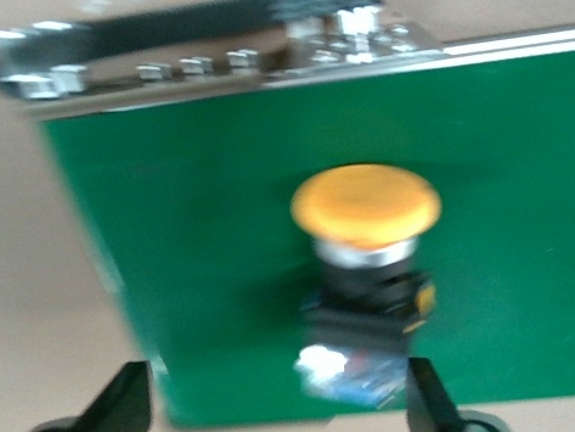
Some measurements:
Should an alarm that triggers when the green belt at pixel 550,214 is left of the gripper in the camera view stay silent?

yes

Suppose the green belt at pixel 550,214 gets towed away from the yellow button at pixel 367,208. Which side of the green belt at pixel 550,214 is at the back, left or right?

left

